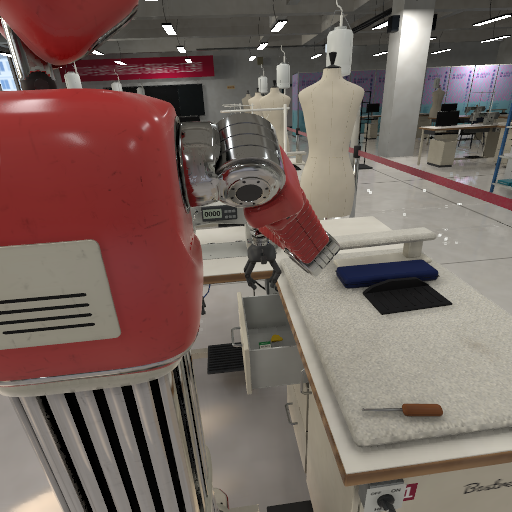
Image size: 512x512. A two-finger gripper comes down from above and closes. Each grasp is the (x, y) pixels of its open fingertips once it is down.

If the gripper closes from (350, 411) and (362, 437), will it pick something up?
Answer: No

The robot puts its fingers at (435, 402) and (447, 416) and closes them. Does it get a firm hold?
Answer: No

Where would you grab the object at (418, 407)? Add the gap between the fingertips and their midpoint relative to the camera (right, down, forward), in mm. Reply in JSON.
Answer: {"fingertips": [[398, 405], [404, 421]], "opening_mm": 40, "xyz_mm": [302, 326, 701]}

